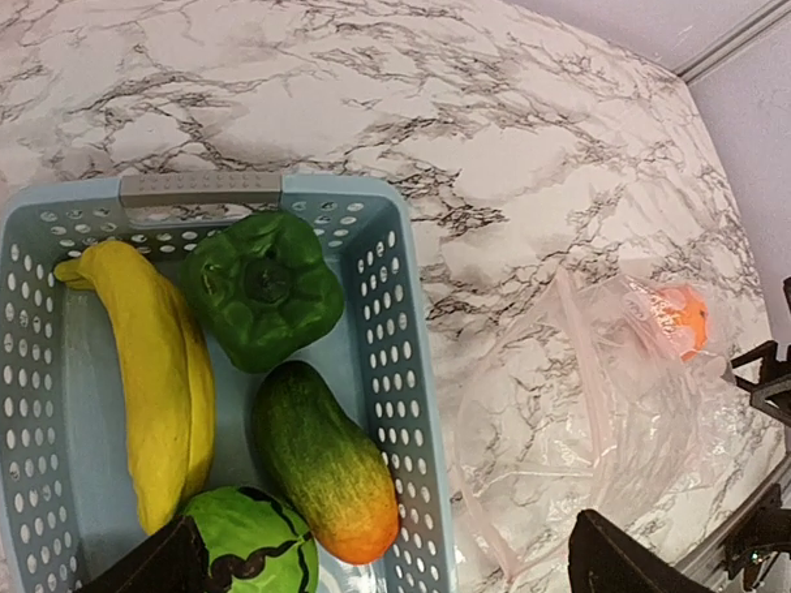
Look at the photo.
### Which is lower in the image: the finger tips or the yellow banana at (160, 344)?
the finger tips

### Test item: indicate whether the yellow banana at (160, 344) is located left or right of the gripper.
left

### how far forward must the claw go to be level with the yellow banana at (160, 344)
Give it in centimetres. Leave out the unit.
9.6

